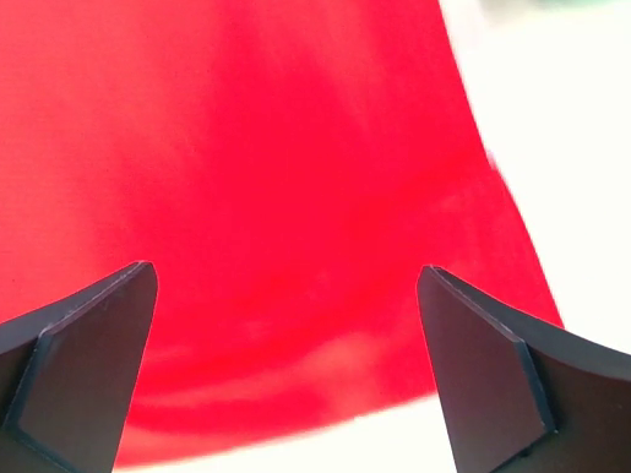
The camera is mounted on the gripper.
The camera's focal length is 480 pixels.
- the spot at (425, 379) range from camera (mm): 276
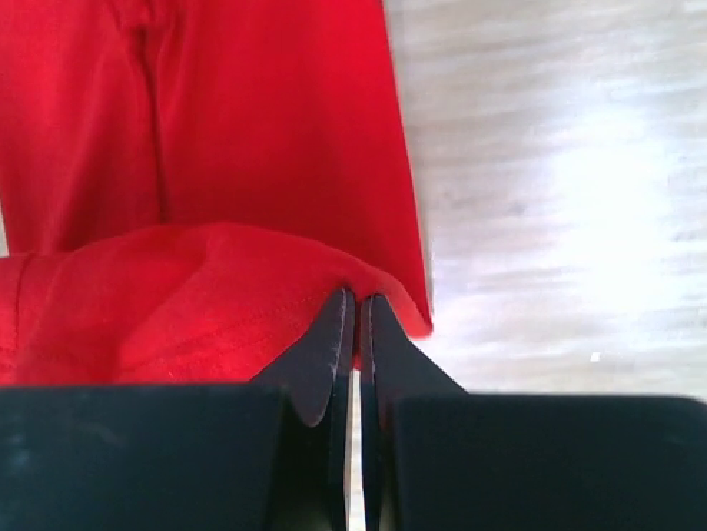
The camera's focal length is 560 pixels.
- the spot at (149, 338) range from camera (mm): 181
